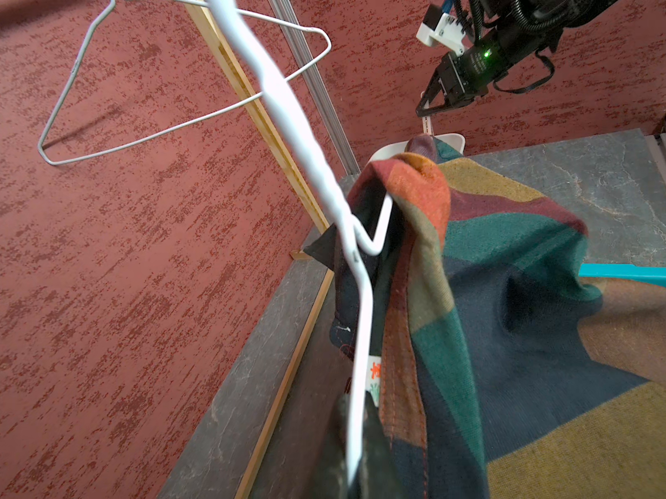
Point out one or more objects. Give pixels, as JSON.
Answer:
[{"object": "hanger", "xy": [282, 98]}]

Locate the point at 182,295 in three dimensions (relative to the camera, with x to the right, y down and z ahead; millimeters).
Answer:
(-263, 76, 515)

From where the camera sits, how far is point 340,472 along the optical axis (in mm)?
63

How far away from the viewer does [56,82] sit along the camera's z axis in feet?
1.257

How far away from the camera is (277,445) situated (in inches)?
17.14

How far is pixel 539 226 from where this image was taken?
16.7 centimetres

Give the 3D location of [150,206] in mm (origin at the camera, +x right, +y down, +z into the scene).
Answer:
(-290, -65, 472)

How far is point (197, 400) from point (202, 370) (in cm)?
5.1

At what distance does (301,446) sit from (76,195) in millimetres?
451

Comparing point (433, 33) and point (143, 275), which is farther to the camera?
point (143, 275)

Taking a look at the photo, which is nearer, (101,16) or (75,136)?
(101,16)

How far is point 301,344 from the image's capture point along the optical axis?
524 mm

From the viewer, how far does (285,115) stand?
0.073 metres

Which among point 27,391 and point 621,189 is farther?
point 621,189

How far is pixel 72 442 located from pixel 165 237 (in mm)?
286

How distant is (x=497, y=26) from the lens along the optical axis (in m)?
0.357

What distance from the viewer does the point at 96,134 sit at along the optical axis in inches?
16.40

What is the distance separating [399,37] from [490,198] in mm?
611
